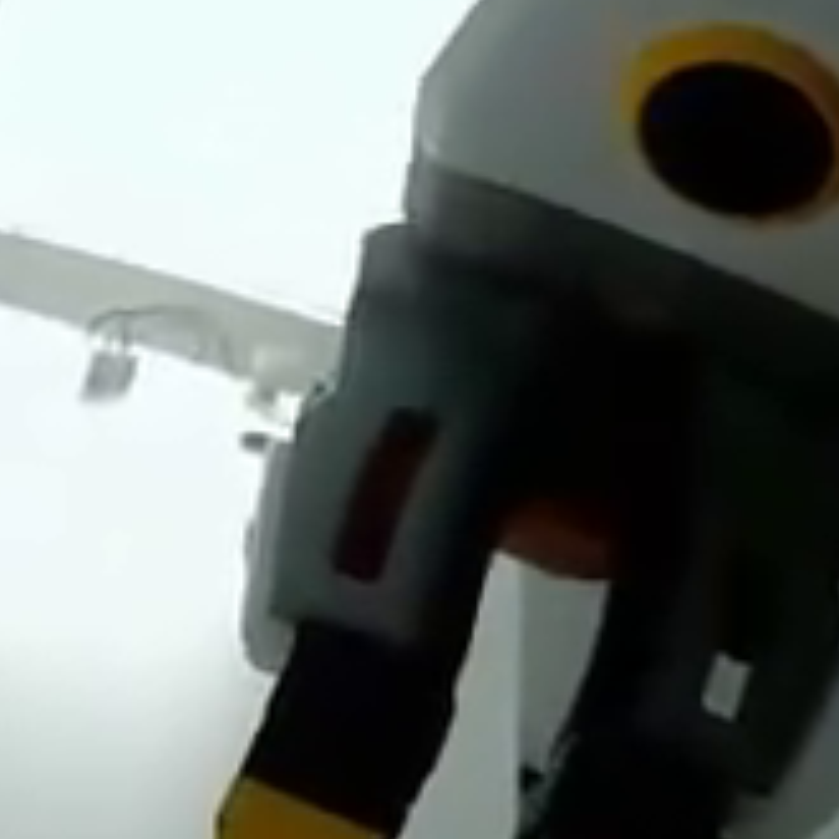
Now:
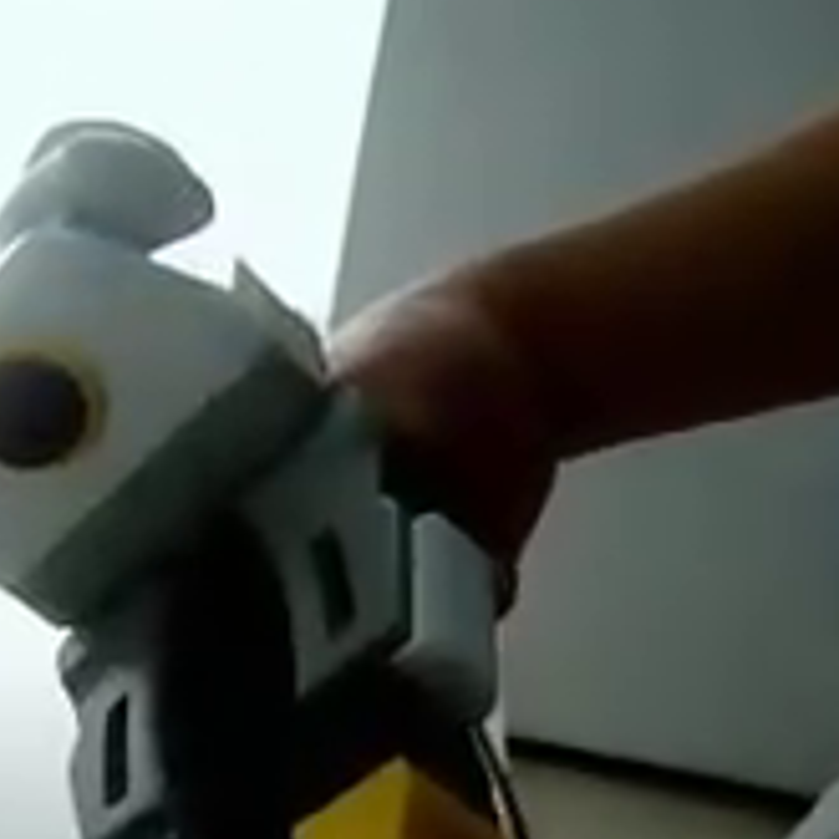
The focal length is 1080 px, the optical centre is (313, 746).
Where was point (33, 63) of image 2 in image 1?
[133, 22]
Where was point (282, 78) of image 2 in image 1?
[377, 76]
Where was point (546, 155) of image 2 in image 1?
hidden
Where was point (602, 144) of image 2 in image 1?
hidden
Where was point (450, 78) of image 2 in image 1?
hidden
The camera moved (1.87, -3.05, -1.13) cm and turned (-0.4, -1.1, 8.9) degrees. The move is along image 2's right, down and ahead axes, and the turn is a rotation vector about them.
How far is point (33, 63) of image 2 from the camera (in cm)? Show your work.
Match in image 1: (133, 22)
Lens distortion: too large to triangulate
Depth ≈ 228.7 cm
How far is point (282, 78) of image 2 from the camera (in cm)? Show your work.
Match in image 1: (377, 76)
Lens distortion: too large to triangulate
Depth ≈ 221.2 cm
